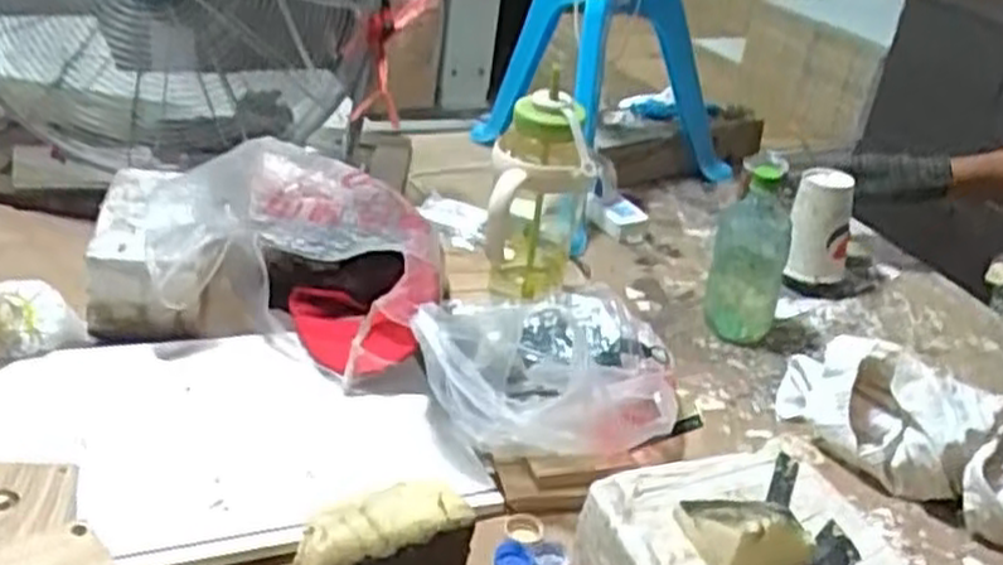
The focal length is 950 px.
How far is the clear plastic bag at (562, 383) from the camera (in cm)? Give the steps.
Edges: (425, 372), (672, 372)
Physical size ≈ 23.1 cm
Apparent size = 672 - 425 = 247 px
Depth = focal length × physical size / apparent size = 950 × 23.1 / 247 = 88.8 cm
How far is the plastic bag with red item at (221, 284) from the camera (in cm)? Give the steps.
Edges: (96, 222), (443, 293)
Physical size ≈ 36.8 cm
Apparent size = √((443 - 96)² + (293 - 222)²) = 354 px
Depth = focal length × physical size / apparent size = 950 × 36.8 / 354 = 98.8 cm
